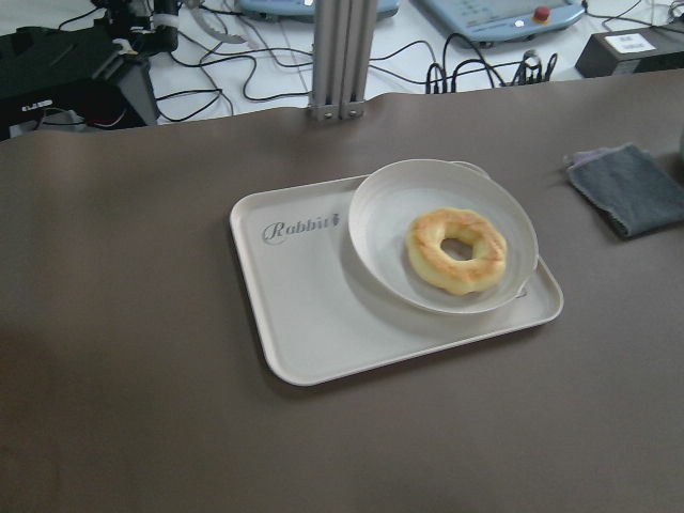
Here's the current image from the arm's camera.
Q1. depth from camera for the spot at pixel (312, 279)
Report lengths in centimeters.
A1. 49.9

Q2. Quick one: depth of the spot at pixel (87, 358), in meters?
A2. 0.435

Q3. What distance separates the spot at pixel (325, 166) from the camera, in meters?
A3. 0.588

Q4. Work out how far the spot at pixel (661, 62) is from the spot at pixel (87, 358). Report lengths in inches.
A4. 39.7

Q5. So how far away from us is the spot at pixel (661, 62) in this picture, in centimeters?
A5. 88.1

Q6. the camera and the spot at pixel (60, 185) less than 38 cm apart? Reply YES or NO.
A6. NO

